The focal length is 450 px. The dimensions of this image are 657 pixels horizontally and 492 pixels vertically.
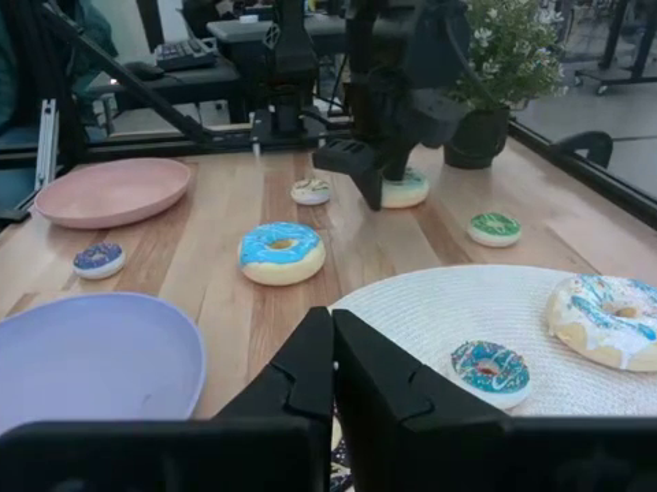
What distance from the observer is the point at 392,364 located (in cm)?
7.7

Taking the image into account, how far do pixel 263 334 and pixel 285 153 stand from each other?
0.429 metres

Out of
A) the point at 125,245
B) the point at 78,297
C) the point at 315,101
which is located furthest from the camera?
the point at 315,101

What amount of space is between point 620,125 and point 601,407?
3791 mm

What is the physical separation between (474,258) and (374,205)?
132mm

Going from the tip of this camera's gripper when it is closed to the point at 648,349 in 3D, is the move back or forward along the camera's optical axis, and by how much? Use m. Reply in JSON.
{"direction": "forward", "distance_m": 0.186}

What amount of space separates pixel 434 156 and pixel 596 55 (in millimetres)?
4835

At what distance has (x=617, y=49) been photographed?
4.424 meters

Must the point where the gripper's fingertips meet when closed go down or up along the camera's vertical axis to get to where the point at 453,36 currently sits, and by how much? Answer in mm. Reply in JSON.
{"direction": "up", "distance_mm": 192}

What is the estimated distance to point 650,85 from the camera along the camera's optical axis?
4.234 m

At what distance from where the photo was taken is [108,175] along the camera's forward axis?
63.0cm

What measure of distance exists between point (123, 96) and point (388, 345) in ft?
2.932

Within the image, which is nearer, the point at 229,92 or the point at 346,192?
the point at 346,192

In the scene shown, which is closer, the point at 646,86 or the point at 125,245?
the point at 125,245

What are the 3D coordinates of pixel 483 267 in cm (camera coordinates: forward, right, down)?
(42.0, 14.0, 1.9)

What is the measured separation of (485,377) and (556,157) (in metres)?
0.463

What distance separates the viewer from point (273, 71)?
660mm

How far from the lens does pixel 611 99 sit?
4006 millimetres

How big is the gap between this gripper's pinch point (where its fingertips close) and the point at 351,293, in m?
0.283

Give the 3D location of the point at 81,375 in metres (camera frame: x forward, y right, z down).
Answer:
(0.303, -0.176, 0.093)

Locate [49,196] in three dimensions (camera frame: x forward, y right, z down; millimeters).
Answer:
(557, -366, -66)

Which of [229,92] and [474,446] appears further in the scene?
[229,92]

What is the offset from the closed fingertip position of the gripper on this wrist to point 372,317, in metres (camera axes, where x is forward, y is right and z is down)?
(0.251, 0.034, 0.037)

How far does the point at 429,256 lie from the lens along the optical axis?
443 mm

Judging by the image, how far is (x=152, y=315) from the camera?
0.345m

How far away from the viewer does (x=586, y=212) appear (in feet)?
1.685

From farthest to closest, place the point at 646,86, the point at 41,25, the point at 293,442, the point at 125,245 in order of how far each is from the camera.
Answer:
1. the point at 646,86
2. the point at 41,25
3. the point at 125,245
4. the point at 293,442
